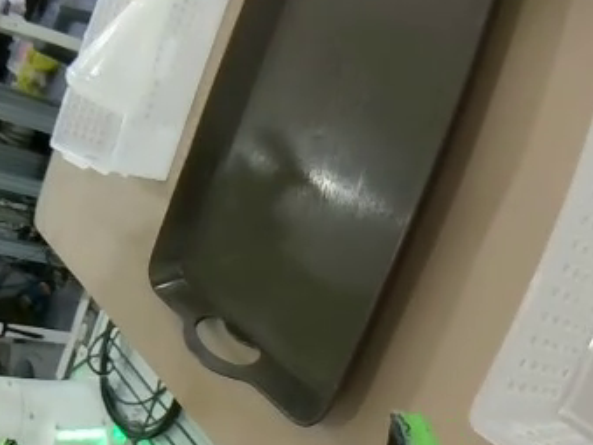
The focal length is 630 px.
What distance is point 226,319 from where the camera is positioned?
1.790ft

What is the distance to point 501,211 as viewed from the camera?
1.246 ft

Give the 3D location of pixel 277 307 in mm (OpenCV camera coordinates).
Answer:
(-15, 67, 502)

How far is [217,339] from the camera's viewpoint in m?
0.544

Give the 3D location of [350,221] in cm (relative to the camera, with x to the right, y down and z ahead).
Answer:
(4.0, -0.1, 46.6)

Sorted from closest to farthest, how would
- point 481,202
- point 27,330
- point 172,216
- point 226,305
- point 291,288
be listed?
point 481,202, point 291,288, point 226,305, point 172,216, point 27,330

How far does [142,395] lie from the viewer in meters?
0.867

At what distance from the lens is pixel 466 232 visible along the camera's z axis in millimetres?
396

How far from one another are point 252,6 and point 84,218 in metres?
0.401

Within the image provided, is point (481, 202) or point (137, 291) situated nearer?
point (481, 202)

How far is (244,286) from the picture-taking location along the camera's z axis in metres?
0.540

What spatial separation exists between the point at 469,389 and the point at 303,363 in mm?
143

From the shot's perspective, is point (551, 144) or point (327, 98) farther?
point (327, 98)

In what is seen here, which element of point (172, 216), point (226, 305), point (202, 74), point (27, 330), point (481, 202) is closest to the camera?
point (481, 202)

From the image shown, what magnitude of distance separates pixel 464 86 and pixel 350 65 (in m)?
0.127

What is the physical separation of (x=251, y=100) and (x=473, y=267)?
0.949 feet

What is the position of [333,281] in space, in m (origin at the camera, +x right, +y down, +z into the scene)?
(0.027, 0.042, 0.466)

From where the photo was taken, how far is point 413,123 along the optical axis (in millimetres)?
441

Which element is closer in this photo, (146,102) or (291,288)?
(291,288)

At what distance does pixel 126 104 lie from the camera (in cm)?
72.9

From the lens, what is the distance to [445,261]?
40.2cm

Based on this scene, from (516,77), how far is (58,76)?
3763 mm

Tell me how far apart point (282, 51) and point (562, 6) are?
0.270 m
